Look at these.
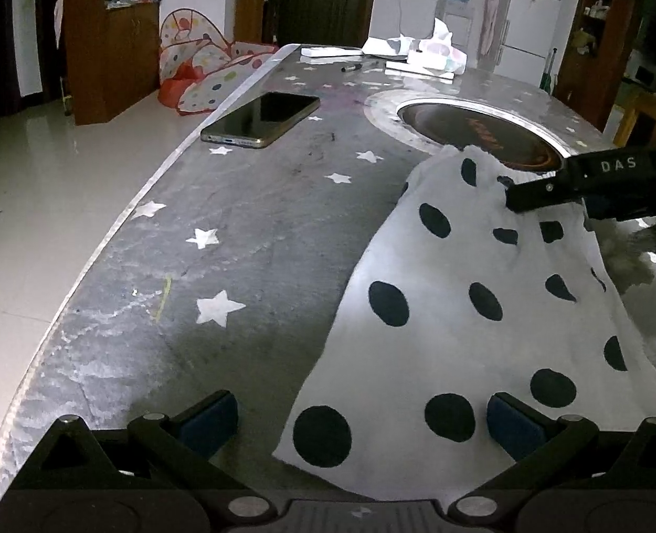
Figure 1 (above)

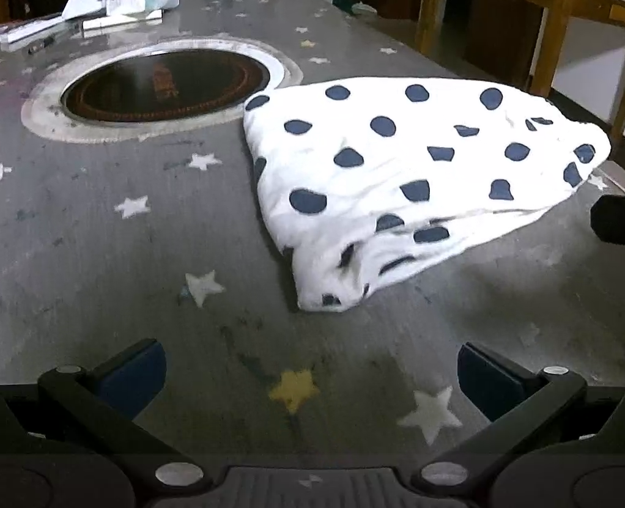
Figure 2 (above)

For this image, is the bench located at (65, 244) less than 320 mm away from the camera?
yes
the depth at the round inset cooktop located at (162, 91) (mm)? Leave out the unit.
440
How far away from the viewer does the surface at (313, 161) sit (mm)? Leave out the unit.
284
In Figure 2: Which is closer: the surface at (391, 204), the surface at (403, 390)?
surface at (403, 390)
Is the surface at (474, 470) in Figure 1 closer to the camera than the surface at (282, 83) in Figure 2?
yes
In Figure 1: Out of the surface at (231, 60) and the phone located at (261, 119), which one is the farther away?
surface at (231, 60)
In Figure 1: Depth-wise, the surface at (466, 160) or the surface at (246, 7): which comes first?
surface at (466, 160)
